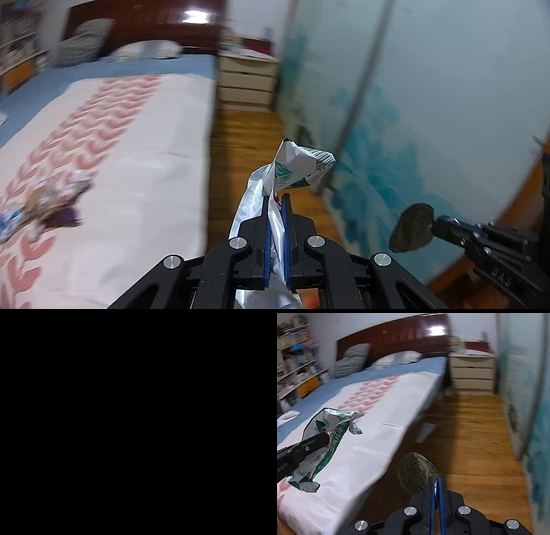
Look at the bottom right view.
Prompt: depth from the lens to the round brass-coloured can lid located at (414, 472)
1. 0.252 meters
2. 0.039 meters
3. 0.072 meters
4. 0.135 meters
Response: 4

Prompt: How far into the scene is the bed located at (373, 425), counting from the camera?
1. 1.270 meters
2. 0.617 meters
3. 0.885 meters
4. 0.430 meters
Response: 2

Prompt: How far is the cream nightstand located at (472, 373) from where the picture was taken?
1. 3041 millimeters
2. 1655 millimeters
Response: 2

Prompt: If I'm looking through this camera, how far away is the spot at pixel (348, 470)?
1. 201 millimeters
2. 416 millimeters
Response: 2

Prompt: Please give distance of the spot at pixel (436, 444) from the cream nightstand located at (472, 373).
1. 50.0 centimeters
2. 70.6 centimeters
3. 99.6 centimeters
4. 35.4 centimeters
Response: 3

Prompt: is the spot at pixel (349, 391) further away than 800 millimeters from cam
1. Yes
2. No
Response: 1

